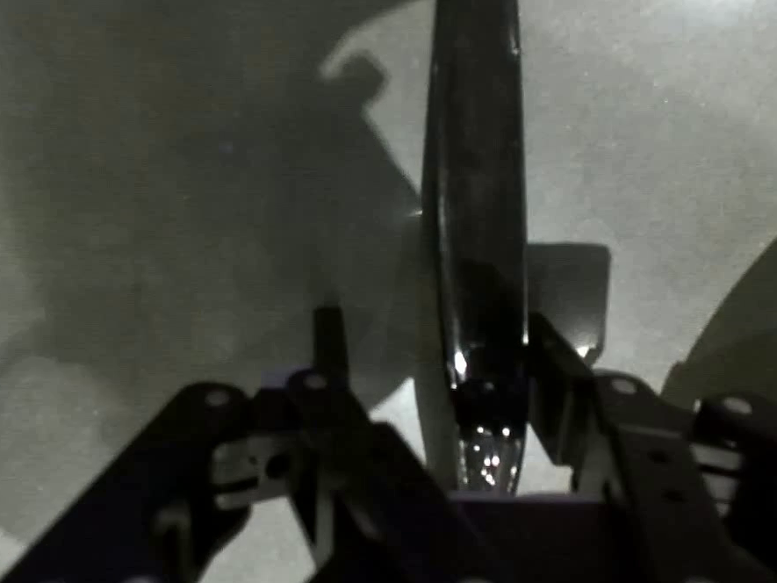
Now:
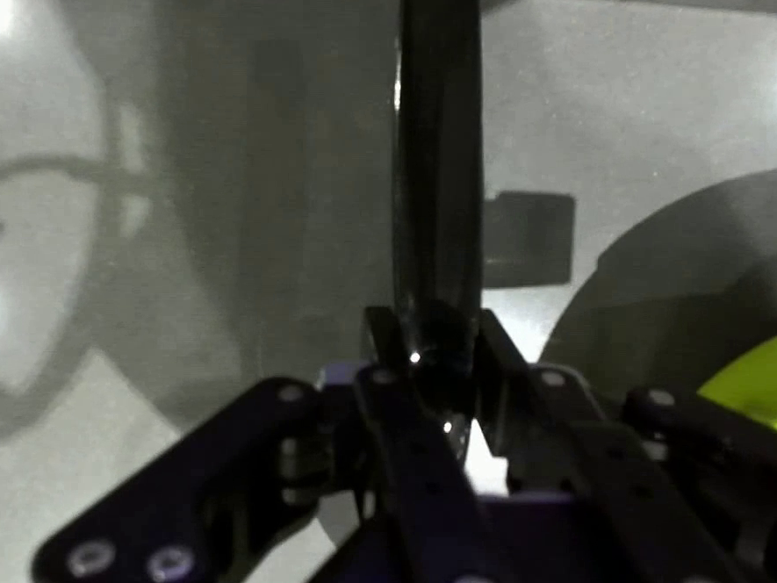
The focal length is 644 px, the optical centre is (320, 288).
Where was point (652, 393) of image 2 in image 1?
on the gripper
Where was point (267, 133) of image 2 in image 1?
[266, 194]
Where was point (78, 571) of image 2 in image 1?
on the gripper
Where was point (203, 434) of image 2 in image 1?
on the gripper
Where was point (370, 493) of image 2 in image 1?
on the gripper
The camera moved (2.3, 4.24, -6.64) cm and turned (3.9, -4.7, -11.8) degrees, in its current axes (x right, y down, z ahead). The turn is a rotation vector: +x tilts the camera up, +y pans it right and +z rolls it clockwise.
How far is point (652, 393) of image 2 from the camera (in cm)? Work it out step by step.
In image 1: it moves with the camera, so can't triangulate
Estimated depth: about 12.2 cm
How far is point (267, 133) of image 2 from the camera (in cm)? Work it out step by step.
In image 1: (266, 194)
Lens distortion: small
Corrected for the turn = (266, 194) rotated by (-3.9, 4.7, 11.8) degrees = (334, 235)
Shift in y = 235 - 133 = 102 px
Pixels from centre = 235 - 288 = -53 px
Depth = (focal length * move down - pixels from centre * move ahead) / shift = (644 * 4.24 - (-53) * (-6.64)) / 102 = (2730.56 - 351.92) / 102 = 2378.64 / 102 = 23.3 cm
